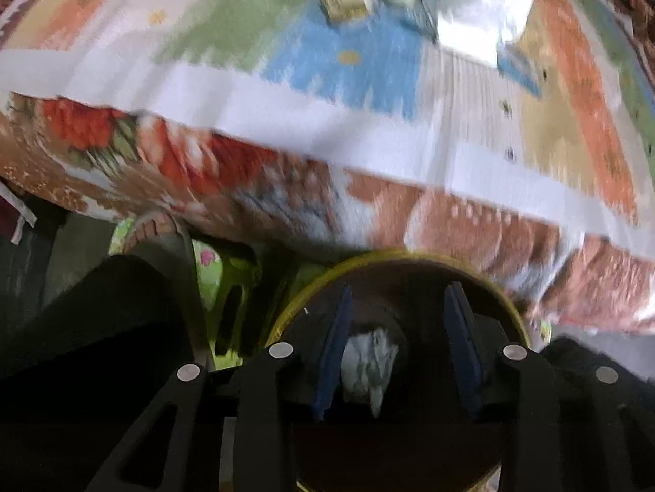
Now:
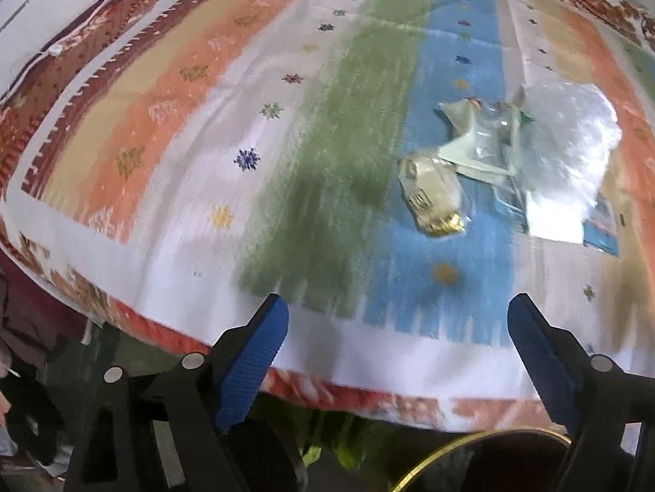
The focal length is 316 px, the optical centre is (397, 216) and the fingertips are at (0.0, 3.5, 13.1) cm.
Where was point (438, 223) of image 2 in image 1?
[346, 12]
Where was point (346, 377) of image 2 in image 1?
[232, 124]
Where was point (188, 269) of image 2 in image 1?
[115, 53]
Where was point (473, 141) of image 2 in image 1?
out of view
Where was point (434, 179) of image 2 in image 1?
out of view
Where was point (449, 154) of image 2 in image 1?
out of view
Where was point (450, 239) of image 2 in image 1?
[358, 34]
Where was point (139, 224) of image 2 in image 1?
[84, 32]
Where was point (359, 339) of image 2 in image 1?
[252, 91]
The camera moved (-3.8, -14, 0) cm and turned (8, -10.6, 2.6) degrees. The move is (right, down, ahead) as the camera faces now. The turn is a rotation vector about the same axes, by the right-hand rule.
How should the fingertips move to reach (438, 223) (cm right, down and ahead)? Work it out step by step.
Match in image 1: (346, 12)
Lens distortion: too large to triangulate
Estimated depth: about 24.1 cm
Right of the camera = (x - centre x) * depth / focal length = (438 - 397) * 24.1 / 316 = 3.1 cm
Down from the camera = (y - centre y) * depth / focal length = (223 - 216) * 24.1 / 316 = 0.5 cm
From the fingertips = (right, down, depth) - fingertips = (3.1, 0.5, 24.1) - (0.0, 3.5, 13.1) = (3.1, -3.0, 11.0) cm
Is that point where the fingertips would close? no
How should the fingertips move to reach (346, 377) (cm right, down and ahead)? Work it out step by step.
Match in image 1: (232, 124)
Lens distortion: too large to triangulate
Estimated depth: about 20.0 cm
Right of the camera: about -3.6 cm
Down from the camera: about 11.3 cm
From the fingertips = (right, down, depth) - fingertips = (-3.6, 11.3, 20.0) - (0.0, 3.5, 13.1) = (-3.6, 7.8, 6.9) cm
Is that point where the fingertips would close? no
